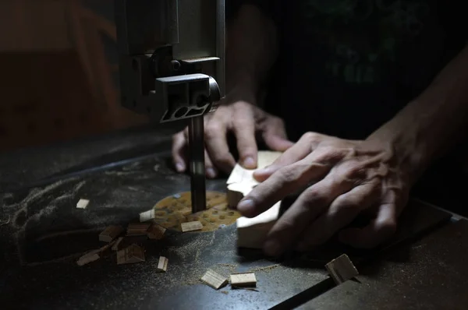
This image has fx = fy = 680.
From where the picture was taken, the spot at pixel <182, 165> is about 0.791 m away.
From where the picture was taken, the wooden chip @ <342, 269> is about 0.585 m away.
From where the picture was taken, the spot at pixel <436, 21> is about 0.781 m away.
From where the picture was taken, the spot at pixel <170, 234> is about 0.645 m away.
